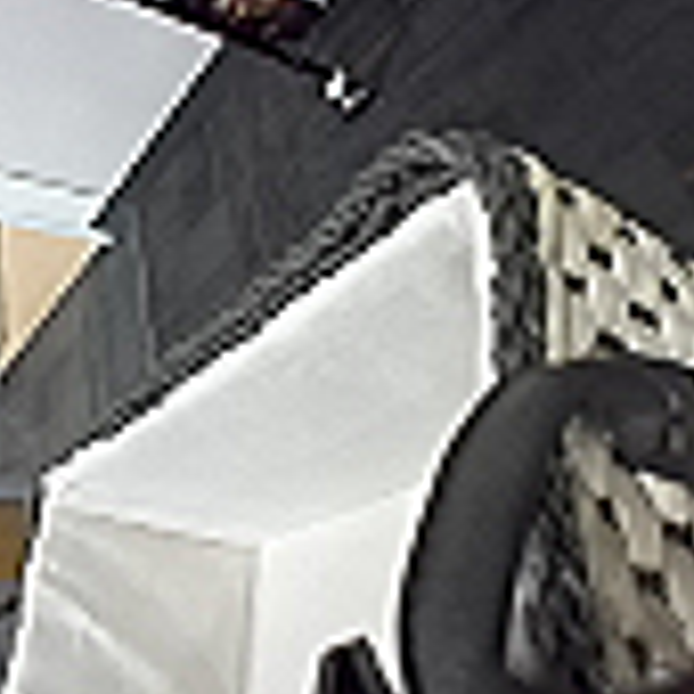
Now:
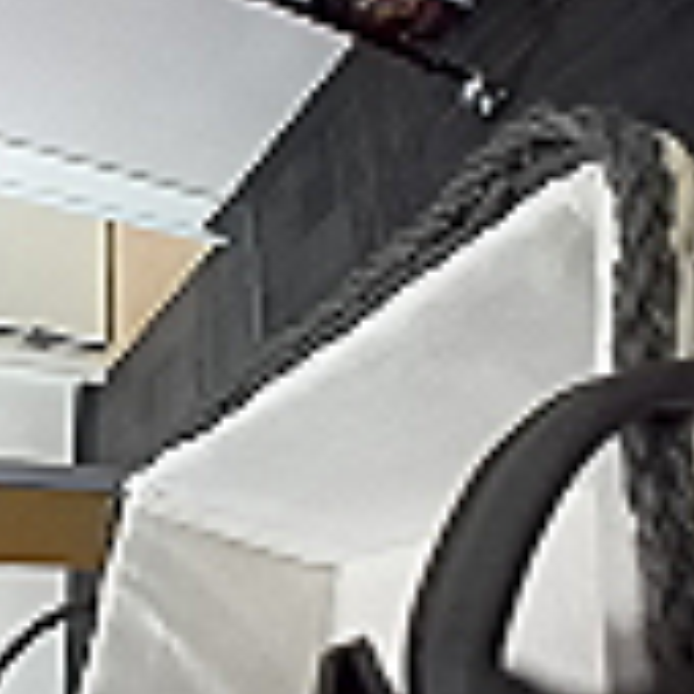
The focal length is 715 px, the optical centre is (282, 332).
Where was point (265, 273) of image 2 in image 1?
[152, 271]
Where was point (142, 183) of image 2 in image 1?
[25, 183]
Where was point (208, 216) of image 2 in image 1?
[93, 215]
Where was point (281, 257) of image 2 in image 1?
[168, 253]
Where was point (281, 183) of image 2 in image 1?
[164, 180]
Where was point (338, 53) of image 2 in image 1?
[208, 53]
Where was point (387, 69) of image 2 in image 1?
[257, 68]
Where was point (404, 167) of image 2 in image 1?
[280, 162]
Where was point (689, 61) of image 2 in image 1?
[528, 60]
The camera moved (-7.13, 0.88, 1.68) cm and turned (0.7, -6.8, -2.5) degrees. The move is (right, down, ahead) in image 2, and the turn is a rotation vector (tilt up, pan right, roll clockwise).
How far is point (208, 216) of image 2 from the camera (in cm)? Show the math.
Same point in image 1: (93, 215)
Lens distortion: small
With the camera's turn undone = (93, 215) rotated by (-0.7, 6.8, 2.5) degrees = (187, 220)
Parallax in x = 187 - 208 = -21 px
Pixels from centre = 187 - 282 = -95 px
Depth = (focal length * move right - pixels from centre * move ahead) / parallax = (715 * (-7.13) - (-95) * 1.68) / (-21) = (-5097.95 - (-159.6)) / (-21) = -4938.35 / (-21) = 235.2 cm
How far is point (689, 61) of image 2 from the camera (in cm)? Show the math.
Same point in image 1: (528, 60)
Lens distortion: small
With the camera's turn undone = (528, 60) rotated by (-0.7, 6.8, 2.5) degrees = (638, 70)
Parallax in x = 638 - 689 = -51 px
Pixels from centre = 638 - 282 = 356 px
Depth = (focal length * move right - pixels from centre * move ahead) / parallax = (715 * (-7.13) - 356 * 1.68) / (-51) = (-5097.95 - 598.08) / (-51) = -5696.03 / (-51) = 111.7 cm
